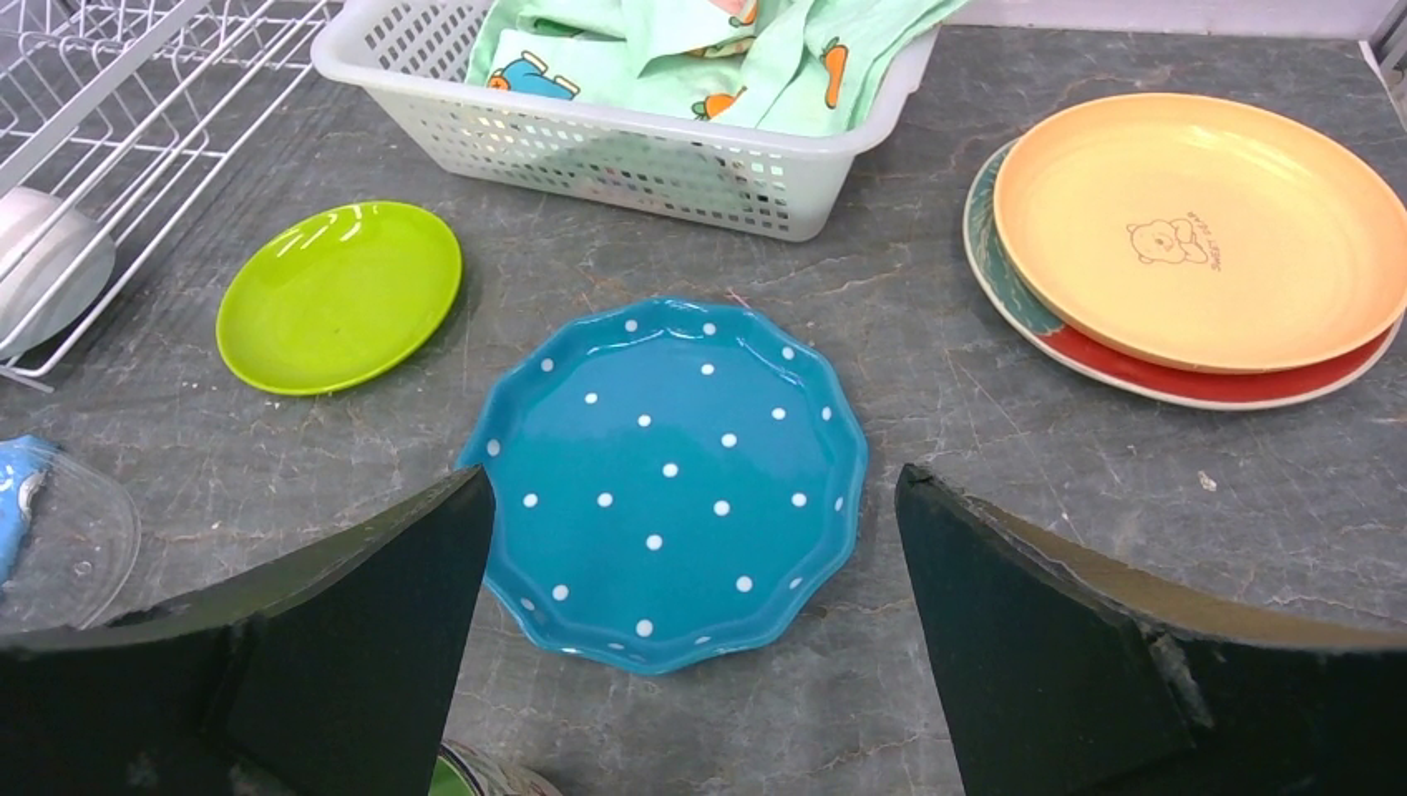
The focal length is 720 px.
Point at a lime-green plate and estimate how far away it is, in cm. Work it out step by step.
Location: (339, 297)
Edge pixels: (222, 357), (455, 240)
Apparent size = sqrt((455 - 222)^2 + (357 - 240)^2) = 261 px
Real size: about 14.9 cm
Distance from the camera = focal length * real size / apparent size = 720 * 14.9 / 261 = 41.1 cm
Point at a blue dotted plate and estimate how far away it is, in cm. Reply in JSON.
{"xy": [666, 443], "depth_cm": 36.4}
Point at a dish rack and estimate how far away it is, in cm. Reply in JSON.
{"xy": [130, 70], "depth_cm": 44.2}
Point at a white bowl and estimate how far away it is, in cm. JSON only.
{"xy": [50, 247], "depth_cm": 41.7}
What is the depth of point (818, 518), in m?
0.33
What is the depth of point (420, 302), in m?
0.43
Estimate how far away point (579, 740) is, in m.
0.30
